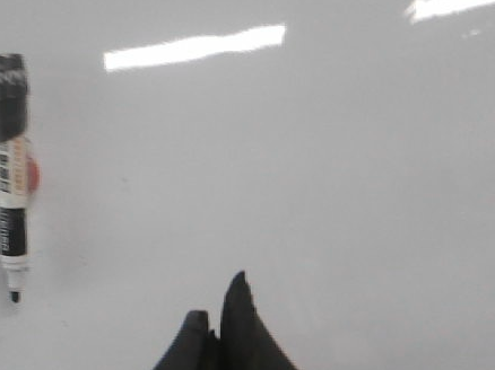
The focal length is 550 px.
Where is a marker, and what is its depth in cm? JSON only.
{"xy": [6, 73], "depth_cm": 28.6}
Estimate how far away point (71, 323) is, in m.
0.357
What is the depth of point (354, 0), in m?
0.354
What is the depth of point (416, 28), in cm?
36.8
